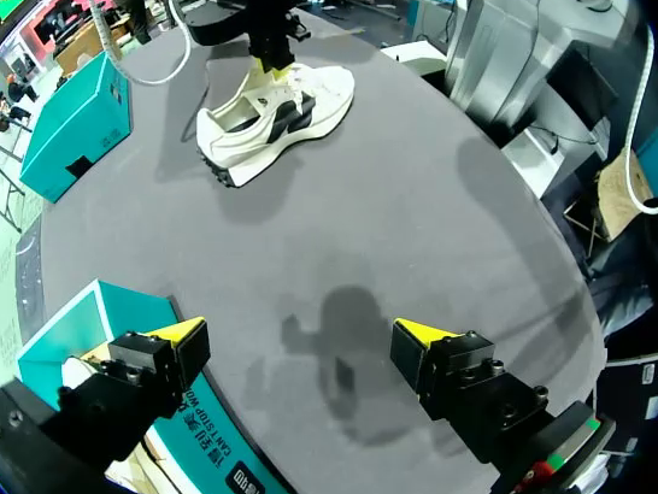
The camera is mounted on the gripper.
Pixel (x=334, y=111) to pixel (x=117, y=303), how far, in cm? Just about 39.1 cm.
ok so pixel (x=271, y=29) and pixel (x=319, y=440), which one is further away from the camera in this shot Pixel (x=319, y=440) is farther.
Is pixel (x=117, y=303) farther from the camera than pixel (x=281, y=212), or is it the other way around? Pixel (x=281, y=212), by depth.
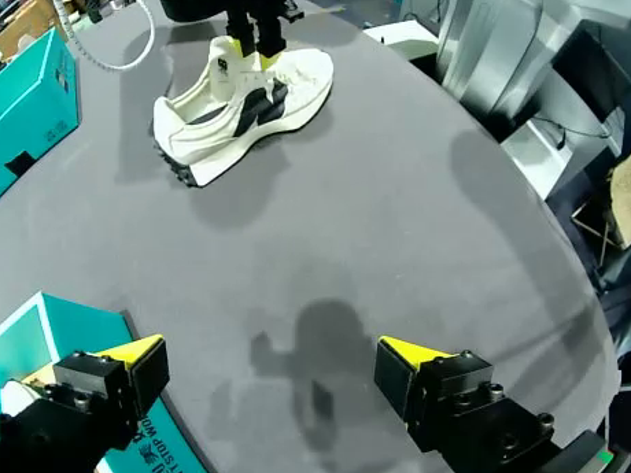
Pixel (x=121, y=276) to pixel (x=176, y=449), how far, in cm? Just about 22.1 cm.
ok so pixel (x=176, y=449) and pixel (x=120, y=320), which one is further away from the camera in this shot Pixel (x=120, y=320) is farther.
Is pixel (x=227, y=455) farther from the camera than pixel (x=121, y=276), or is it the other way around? Pixel (x=121, y=276), by depth.
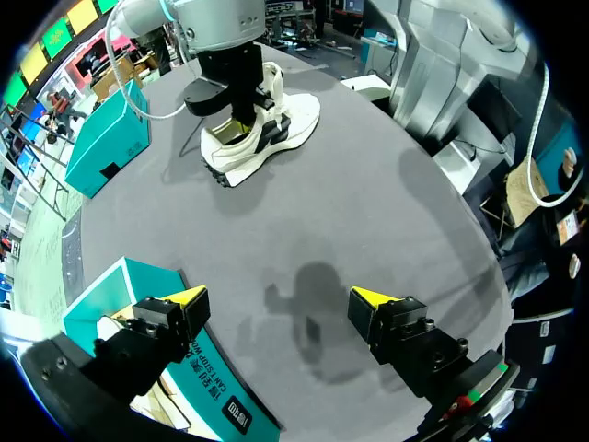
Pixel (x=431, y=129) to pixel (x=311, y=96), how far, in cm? Just about 60.6 cm.
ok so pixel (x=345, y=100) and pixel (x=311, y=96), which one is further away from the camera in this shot Pixel (x=345, y=100) is farther.
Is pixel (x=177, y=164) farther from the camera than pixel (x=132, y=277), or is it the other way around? Pixel (x=177, y=164), by depth.
